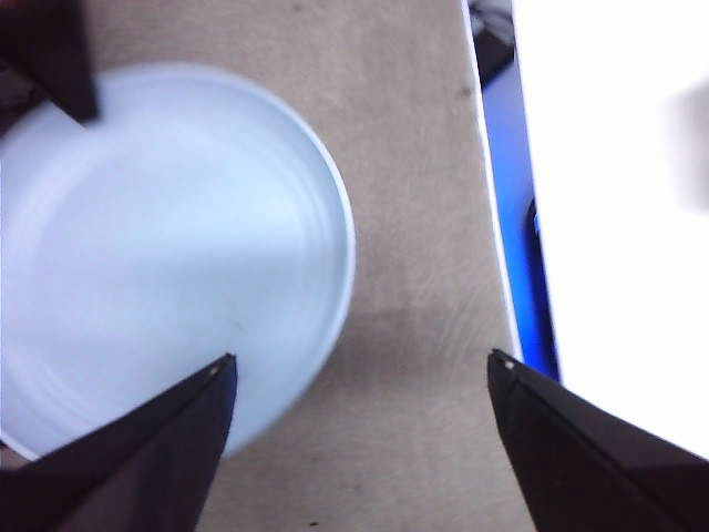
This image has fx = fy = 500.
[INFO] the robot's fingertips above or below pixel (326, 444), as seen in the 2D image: above
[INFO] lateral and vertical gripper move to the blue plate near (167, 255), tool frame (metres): 0.108 to the left, 0.020 down
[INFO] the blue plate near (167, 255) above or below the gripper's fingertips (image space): above
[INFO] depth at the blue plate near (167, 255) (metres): 0.280
